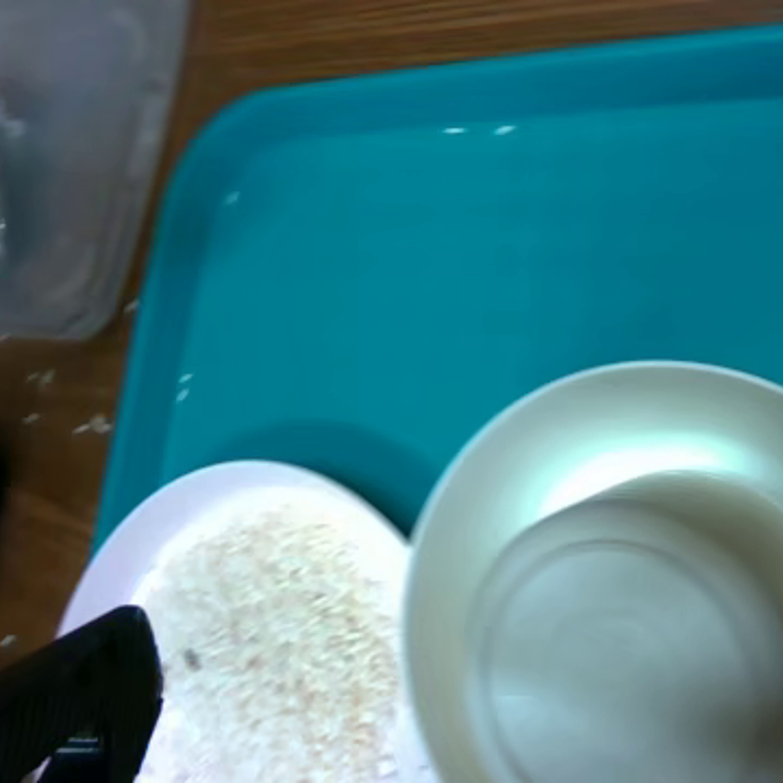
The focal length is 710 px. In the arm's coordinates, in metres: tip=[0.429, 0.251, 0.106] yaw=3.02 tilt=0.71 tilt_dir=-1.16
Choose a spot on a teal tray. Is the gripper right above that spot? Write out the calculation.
Teal tray: at (781, 203)
Going straight down, the gripper lands at: (548, 622)
Offset right in the picture ≈ 0.040 m
Offset up in the picture ≈ 0.103 m
Picture right, in the arm's axes = (cos(yaw), sin(yaw)) = (cos(3.02), sin(3.02)) = (-0.993, 0.121)
Picture up, in the arm's axes = (-sin(yaw), cos(yaw)) = (-0.121, -0.993)
Move = offset right * picture right + offset up * picture up = 0.040 * (-0.993, 0.121) + 0.103 * (-0.121, -0.993) = (-0.052, -0.097) m
Goal = tip + move = (0.429, 0.251) + (-0.052, -0.097) = (0.377, 0.154) m
Length of the move = sqrt((-0.052)^2 + (-0.097)^2) = 0.110 m
Lined up (within 0.02 m)? 0.110 >= 0.02, so no
